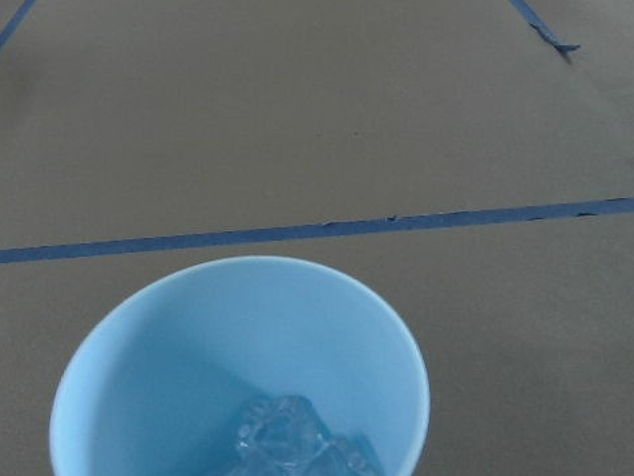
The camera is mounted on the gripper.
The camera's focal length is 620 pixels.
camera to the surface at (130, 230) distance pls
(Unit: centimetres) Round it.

It's 30 centimetres away.

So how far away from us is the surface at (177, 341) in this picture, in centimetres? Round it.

Its depth is about 16 centimetres.

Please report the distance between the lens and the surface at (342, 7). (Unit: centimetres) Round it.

50 centimetres, roughly.

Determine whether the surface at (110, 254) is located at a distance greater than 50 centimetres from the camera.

no

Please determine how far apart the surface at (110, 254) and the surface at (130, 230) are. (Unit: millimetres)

They're about 18 millimetres apart.

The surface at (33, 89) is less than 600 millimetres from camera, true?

yes

